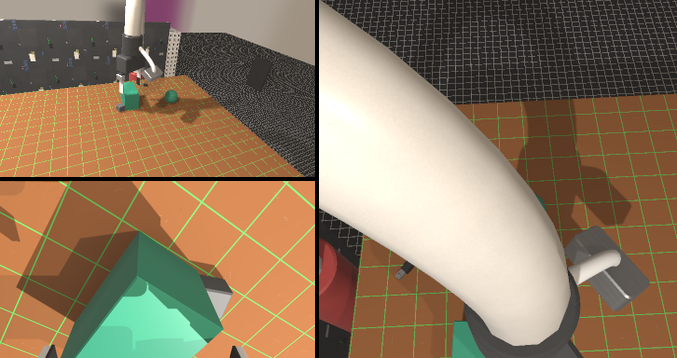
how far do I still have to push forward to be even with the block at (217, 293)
5.4 cm in the pointing direction.
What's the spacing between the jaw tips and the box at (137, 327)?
Distance is 1.6 cm.
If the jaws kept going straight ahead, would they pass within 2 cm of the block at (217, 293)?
no
